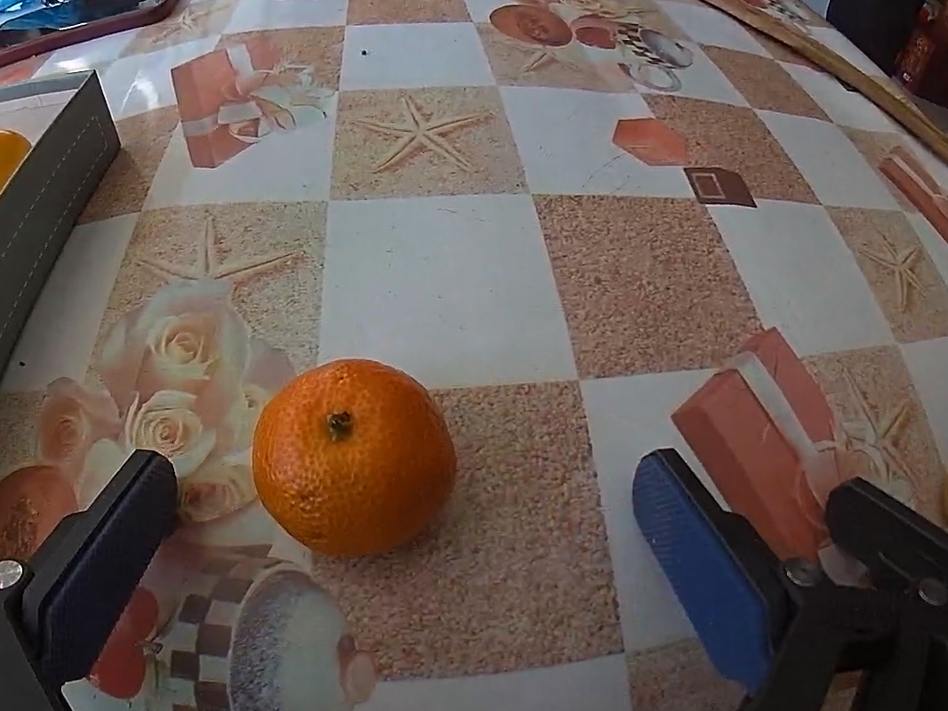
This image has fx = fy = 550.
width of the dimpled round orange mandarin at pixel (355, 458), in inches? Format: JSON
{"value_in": 1.4}

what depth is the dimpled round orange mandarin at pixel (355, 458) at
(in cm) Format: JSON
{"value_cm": 8.7}

